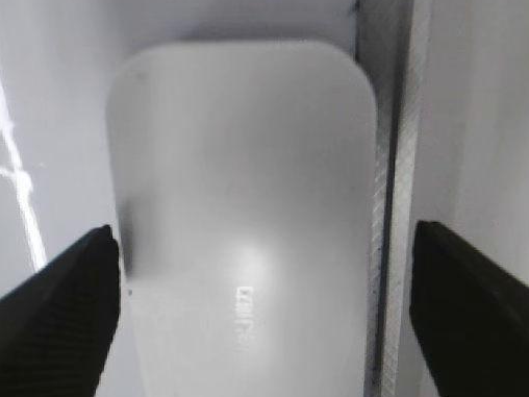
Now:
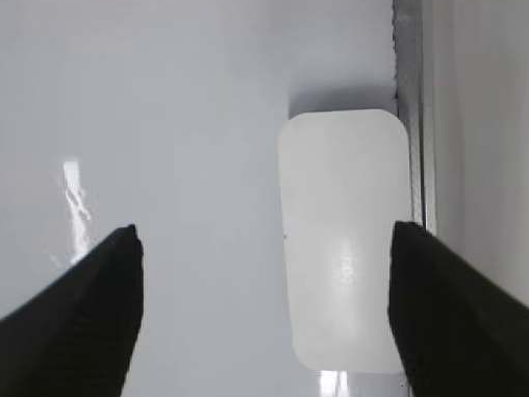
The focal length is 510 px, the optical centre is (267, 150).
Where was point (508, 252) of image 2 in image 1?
[512, 263]
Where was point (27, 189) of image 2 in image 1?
out of view
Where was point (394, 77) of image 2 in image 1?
out of view
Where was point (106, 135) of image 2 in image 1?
out of view
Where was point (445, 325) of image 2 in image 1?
on the gripper
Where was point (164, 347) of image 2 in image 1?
out of view
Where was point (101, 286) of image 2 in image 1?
on the gripper
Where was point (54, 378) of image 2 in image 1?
on the gripper
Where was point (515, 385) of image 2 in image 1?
on the gripper
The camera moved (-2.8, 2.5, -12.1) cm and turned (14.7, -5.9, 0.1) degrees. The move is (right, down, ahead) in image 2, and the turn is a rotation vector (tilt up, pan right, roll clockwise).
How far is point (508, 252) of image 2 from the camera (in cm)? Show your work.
Same point in image 1: (512, 263)
Lens distortion: small
Corrected for the turn = (512, 263) rotated by (-14.7, 5.9, -0.1) degrees = (610, 424)
Shift in y = 424 - 252 = 172 px
Pixels from centre = 424 - 150 = 274 px
Depth = (focal length * move down - pixels from centre * move ahead) / shift = (510 * 2.5 - 274 * (-12.1)) / 172 = (1275 - (-3315.4)) / 172 = 4590.4 / 172 = 26.7 cm
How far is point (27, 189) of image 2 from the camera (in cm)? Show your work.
Same point in image 1: out of view, so can't triangulate
Depth ≈ 31.2 cm
